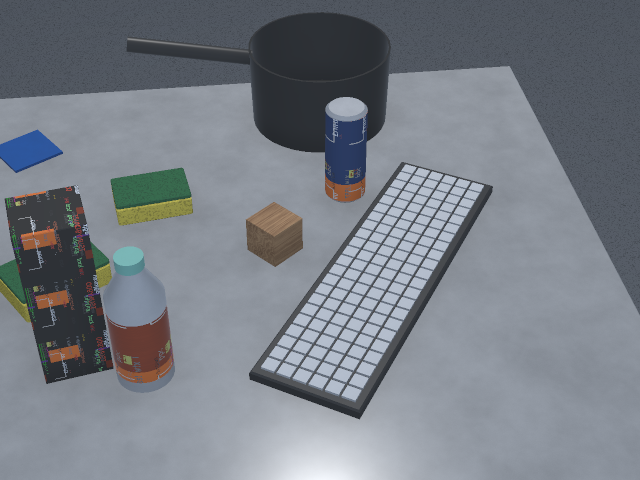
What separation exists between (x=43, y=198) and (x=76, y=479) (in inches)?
11.01

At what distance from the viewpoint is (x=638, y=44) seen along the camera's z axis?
3.252 metres

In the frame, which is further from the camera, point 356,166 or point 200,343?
point 356,166

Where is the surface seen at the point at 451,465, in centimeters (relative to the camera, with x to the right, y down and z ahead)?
(13.1, 22.4, 103.2)

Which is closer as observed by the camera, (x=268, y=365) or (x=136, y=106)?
(x=268, y=365)

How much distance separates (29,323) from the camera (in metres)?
1.188

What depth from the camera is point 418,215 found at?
4.329 feet

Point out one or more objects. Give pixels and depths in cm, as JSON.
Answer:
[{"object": "sponge", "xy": [151, 196], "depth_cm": 132.0}, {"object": "bottle", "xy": [138, 324], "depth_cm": 104.3}]

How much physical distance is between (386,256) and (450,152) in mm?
264

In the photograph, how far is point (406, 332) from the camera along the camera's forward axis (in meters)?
1.159

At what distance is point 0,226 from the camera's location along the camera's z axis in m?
1.325

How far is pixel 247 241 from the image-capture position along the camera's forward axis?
50.37 inches

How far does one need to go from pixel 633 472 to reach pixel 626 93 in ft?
7.176

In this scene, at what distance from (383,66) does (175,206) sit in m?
0.347

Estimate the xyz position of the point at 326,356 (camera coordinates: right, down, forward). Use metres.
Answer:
(0.007, 0.127, 1.128)

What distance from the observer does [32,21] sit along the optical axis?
3.373 m

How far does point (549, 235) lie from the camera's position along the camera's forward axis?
131.1cm

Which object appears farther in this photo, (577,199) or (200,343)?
(577,199)
